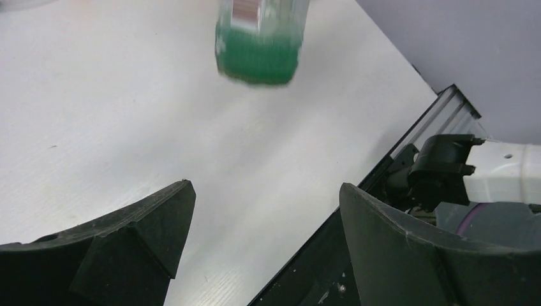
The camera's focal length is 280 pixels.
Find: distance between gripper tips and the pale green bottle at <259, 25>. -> 10.0 cm
